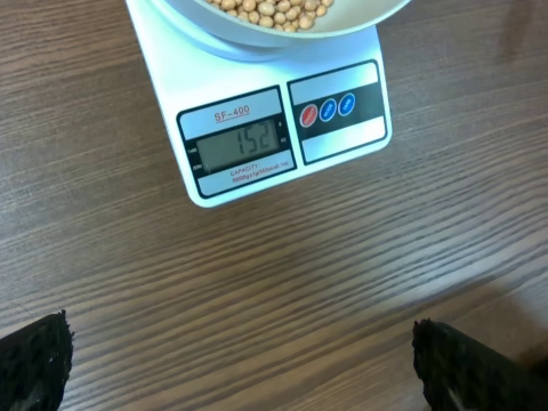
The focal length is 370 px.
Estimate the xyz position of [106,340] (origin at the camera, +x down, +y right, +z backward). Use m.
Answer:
(0.089, -0.110, -0.236)

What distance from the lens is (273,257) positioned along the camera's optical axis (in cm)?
26.8

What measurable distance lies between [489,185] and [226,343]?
253mm

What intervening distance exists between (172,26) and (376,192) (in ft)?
0.600

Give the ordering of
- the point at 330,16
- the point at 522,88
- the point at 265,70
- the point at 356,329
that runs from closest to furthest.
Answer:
the point at 330,16 < the point at 265,70 < the point at 356,329 < the point at 522,88

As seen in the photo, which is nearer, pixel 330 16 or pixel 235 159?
pixel 330 16

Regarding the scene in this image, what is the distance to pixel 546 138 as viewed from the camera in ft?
1.114

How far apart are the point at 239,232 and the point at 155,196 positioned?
61mm

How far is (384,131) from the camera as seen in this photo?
10.53 inches

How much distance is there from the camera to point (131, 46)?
22.2 centimetres

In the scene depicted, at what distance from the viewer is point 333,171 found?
0.276 metres

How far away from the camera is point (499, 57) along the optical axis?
1.028 ft

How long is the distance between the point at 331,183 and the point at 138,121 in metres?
0.141

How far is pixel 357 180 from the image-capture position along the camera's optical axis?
0.283 meters

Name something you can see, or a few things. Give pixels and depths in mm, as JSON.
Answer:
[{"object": "grey display", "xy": [236, 142], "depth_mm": 231}]

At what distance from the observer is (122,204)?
230 millimetres

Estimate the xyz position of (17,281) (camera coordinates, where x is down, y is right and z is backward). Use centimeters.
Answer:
(4.6, -15.6, -21.5)

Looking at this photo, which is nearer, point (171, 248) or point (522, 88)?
point (171, 248)
